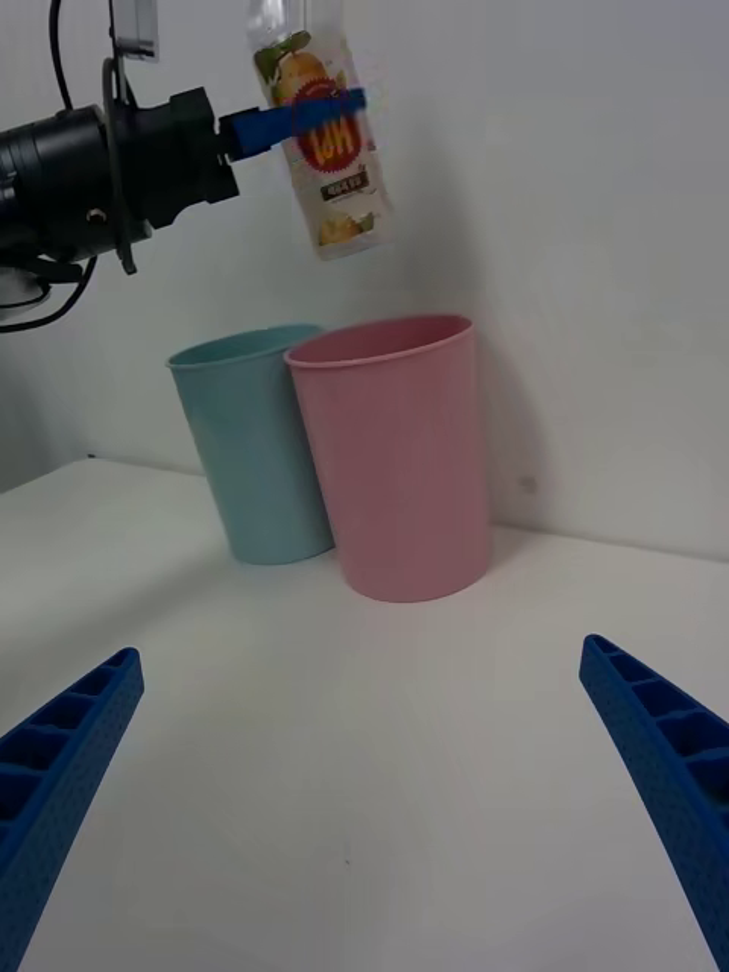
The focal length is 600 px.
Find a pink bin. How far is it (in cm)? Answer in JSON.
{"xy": [404, 454], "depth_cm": 46.4}
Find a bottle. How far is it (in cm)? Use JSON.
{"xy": [327, 138], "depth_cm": 37.2}
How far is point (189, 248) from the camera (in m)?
0.741
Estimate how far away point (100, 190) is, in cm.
32.5
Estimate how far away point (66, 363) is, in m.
1.052
